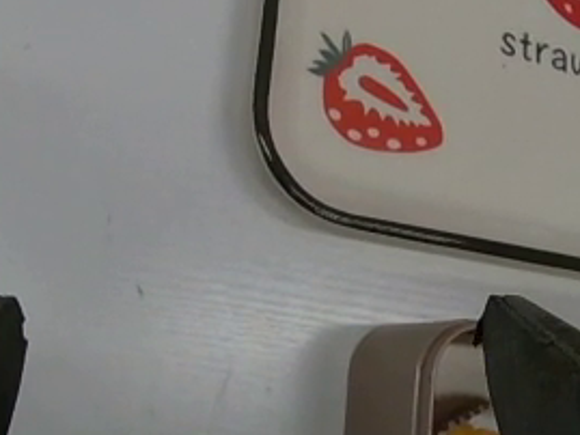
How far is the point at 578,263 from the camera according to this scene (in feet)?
1.23

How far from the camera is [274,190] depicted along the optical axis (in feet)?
1.11

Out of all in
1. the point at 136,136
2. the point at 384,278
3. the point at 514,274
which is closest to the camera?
the point at 136,136

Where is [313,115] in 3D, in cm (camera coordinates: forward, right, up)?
(34.7, 1.0, 4.2)

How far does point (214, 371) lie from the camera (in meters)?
0.32

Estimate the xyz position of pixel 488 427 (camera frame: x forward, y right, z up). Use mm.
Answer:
(358, 84, -89)

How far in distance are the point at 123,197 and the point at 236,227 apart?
45 mm

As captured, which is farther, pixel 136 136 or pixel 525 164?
pixel 525 164

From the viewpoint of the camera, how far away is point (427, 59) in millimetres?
374

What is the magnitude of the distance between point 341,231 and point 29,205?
0.407 ft

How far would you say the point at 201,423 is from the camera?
31.4 centimetres

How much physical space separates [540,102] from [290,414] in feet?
0.62

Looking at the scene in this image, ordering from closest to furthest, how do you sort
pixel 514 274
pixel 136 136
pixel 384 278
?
1. pixel 136 136
2. pixel 384 278
3. pixel 514 274

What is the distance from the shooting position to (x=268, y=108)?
32.4cm

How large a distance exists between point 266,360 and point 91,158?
0.10 metres

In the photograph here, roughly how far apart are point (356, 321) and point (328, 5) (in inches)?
5.26

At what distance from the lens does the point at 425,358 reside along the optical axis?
0.30 m

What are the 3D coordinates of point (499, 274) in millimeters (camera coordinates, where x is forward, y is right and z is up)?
(375, 93, -25)

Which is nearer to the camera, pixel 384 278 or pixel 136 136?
pixel 136 136

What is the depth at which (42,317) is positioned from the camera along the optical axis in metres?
0.30

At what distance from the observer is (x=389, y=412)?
1.016 ft

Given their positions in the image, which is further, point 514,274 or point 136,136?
point 514,274

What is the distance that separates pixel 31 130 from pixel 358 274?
14.1 cm
